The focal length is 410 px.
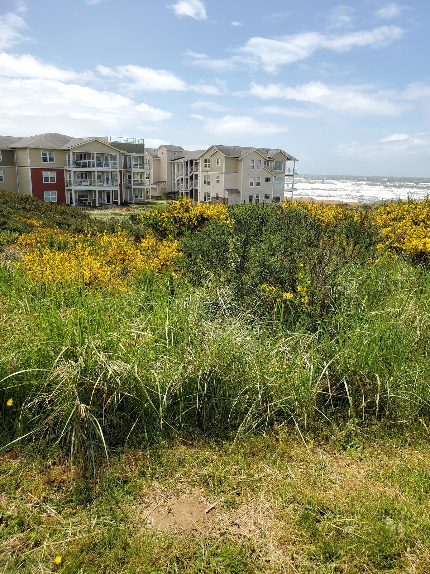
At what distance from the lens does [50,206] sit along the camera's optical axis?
27.0 metres

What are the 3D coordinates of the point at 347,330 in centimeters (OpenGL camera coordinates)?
(148, -49, -464)

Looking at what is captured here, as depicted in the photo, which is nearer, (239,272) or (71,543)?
(71,543)

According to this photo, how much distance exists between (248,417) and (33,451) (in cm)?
182

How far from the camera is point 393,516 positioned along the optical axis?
2811 millimetres

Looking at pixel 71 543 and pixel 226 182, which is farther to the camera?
pixel 226 182

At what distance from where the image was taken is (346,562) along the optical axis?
8.16 feet

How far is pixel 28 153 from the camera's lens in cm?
4306

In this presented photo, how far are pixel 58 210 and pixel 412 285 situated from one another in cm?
2532

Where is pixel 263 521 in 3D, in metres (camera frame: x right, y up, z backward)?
(0.32, -1.57, -2.78)

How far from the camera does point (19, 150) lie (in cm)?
4409

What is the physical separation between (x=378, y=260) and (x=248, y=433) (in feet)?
13.0

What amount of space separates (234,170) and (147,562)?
50.8m

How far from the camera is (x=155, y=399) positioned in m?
3.70

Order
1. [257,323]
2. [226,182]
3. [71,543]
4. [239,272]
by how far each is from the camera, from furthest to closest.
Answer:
[226,182]
[239,272]
[257,323]
[71,543]

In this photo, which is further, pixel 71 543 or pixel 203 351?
pixel 203 351

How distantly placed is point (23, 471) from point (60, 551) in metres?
0.84

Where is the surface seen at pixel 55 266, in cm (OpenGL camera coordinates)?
(-245, 31, -636)

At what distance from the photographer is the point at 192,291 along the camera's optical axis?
6016mm

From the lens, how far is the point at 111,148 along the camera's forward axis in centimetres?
4759

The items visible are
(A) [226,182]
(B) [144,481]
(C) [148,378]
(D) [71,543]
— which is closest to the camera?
(D) [71,543]

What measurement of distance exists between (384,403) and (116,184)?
49.1m

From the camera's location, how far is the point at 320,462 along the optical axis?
11.0 ft
